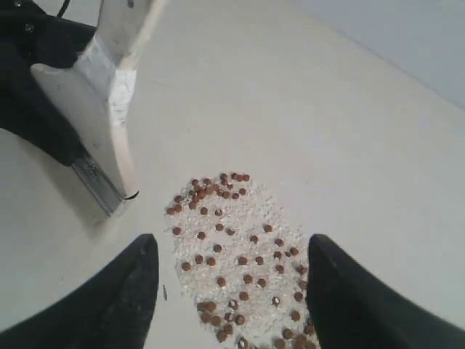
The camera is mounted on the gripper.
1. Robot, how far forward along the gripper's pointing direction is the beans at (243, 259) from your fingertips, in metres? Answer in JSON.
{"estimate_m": 0.180}
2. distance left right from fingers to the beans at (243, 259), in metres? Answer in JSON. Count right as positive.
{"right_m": 0.011}
